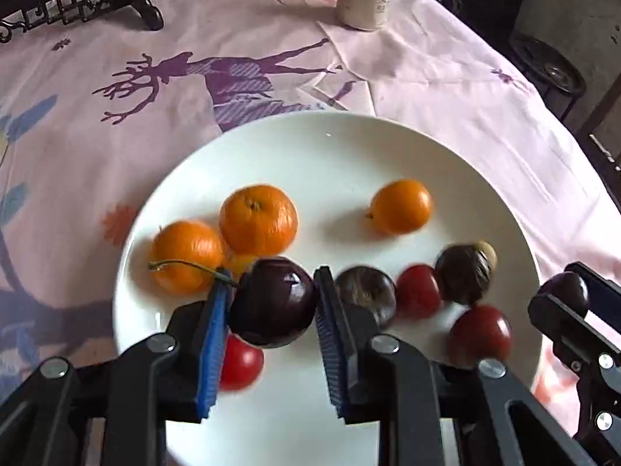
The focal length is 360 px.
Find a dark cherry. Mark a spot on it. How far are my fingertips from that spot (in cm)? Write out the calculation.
Where the fingertips would meet: pixel (270, 278), depth ≈ 13.1 cm
Dark cherry: pixel (274, 311), depth ≈ 10.4 cm
Ahead = object depth − fingertip depth = 10.4 − 13.1 = -2.7 cm
Right of the fingertips ≈ 0.1 cm
Down from the fingertips ≈ 0.4 cm
Straight-line distance = √(ahead² + right² + down²) = √((-2.7)² + 0.1² + 0.4²) = 2.7 cm
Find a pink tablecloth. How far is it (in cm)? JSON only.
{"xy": [38, 77], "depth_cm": 32.6}
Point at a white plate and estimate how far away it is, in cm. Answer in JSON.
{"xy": [330, 153], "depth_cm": 25.3}
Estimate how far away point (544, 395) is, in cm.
15.8
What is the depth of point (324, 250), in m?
0.221
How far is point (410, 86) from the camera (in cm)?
32.1
